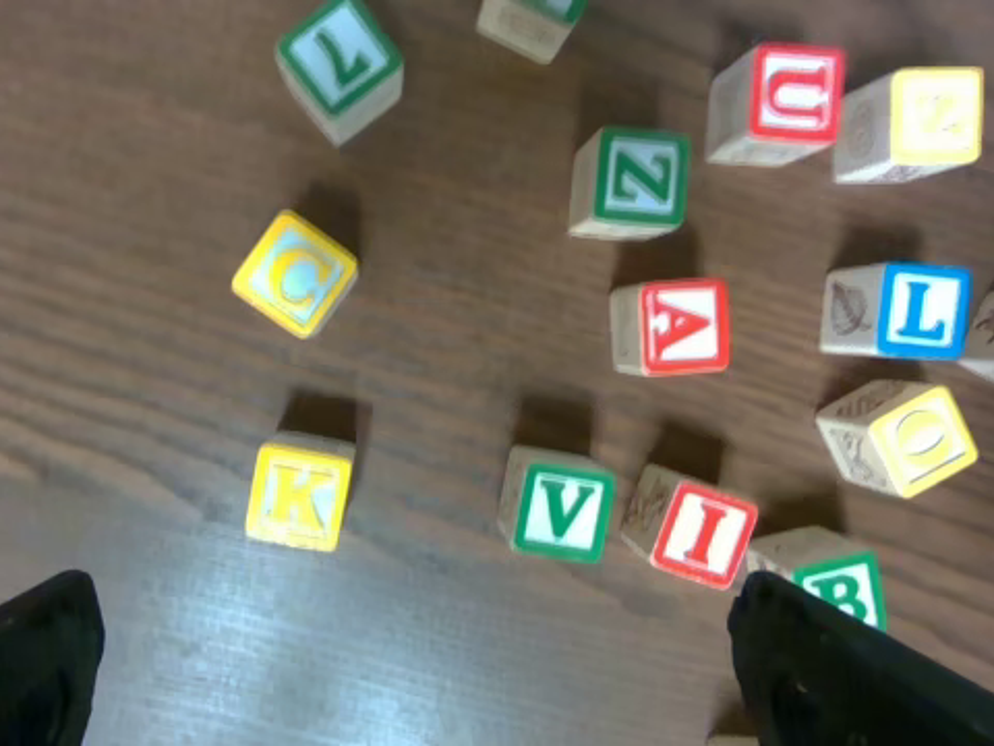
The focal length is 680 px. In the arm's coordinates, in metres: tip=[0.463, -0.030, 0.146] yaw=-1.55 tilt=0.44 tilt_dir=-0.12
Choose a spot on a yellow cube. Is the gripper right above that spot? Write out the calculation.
Yellow cube: at (293, 280)
Where the gripper would land: (380, 455)
Gap right in the picture ≈ -0.029 m
Gap up in the picture ≈ 0.060 m
Picture right, in the arm's axes = (cos(yaw), sin(yaw)) = (cos(-1.55), sin(-1.55)) = (0.021, -1.000)
Picture up, in the arm's axes = (-sin(yaw), cos(yaw)) = (1.000, 0.021)
Move = gap right × picture right + gap up × picture up = -0.029 × (0.021, -1.000) + 0.060 × (1.000, 0.021) = (0.059, 0.030) m
Target = tip + move = (0.463, -0.030) + (0.059, 0.030) = (0.522, 0.000) m
Distance to move = √(0.059² + 0.030²) = 0.066 m
Lined up (within 0.02 m)? 0.066 ≥ 0.02, so no
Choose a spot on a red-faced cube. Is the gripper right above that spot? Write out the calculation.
Red-faced cube: at (665, 313)
Where the gripper would land: (380, 455)
Gap right in the picture ≈ 0.091 m
Gap up in the picture ≈ 0.051 m
Picture right, in the arm's axes = (cos(yaw), sin(yaw)) = (cos(-1.55), sin(-1.55)) = (0.021, -1.000)
Picture up, in the arm's axes = (-sin(yaw), cos(yaw)) = (1.000, 0.021)
Move = gap right × picture right + gap up × picture up = 0.091 × (0.021, -1.000) + 0.051 × (1.000, 0.021) = (0.053, -0.090) m
Target = tip + move = (0.463, -0.030) + (0.053, -0.090) = (0.516, -0.120) m
Distance to move = √(0.053² + (-0.090)²) = 0.104 m
Lined up (within 0.02 m)? 0.104 ≥ 0.02, so no
